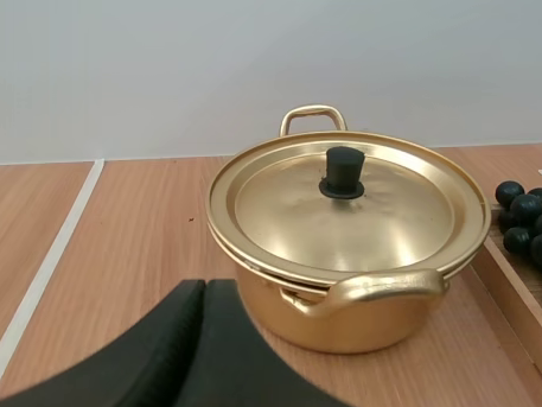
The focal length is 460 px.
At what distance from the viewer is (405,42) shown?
444 millimetres

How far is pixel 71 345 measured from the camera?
0.282m

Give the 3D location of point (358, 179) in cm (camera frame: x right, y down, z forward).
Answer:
(5.3, -1.4, 27.9)

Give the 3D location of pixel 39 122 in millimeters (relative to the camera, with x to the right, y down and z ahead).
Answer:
(-235, -82, 461)

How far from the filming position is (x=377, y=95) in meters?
0.473

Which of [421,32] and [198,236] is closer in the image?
[198,236]

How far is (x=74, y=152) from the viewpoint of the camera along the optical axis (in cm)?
48.2

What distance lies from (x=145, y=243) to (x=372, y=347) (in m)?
0.195

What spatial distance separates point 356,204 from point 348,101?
0.756ft

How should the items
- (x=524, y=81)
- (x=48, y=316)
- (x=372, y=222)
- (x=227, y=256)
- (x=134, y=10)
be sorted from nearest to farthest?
(x=372, y=222)
(x=48, y=316)
(x=227, y=256)
(x=134, y=10)
(x=524, y=81)

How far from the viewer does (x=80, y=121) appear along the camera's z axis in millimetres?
464

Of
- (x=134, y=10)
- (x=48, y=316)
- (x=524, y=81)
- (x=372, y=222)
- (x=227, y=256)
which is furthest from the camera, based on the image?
(x=524, y=81)

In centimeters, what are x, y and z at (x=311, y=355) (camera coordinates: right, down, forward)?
(2.4, 9.0, 27.6)

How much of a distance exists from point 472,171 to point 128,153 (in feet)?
1.161

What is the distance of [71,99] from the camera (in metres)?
0.450

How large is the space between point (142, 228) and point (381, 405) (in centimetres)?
23.3

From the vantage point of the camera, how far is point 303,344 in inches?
10.75

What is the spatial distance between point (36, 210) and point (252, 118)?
0.736 ft

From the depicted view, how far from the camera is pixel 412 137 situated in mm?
501

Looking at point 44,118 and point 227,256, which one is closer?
point 227,256

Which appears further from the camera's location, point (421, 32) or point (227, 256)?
point (421, 32)

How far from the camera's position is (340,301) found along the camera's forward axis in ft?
0.665

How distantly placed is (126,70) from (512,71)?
38.7 cm
